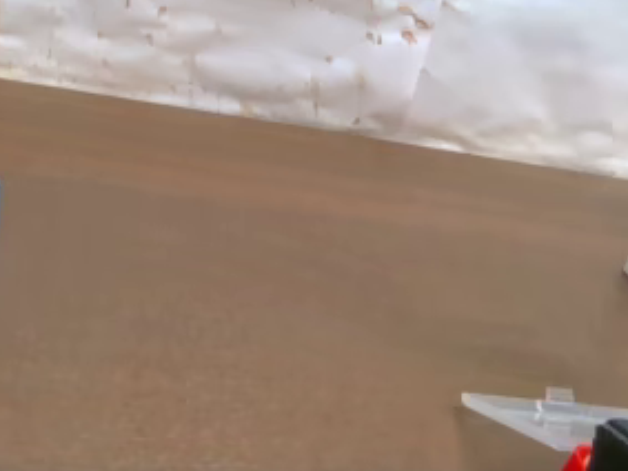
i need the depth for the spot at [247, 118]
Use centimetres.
62.3
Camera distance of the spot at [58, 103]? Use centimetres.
55.1
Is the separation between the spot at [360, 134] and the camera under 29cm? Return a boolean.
false
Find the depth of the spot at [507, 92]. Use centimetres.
67.4
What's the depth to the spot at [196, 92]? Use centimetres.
60.9
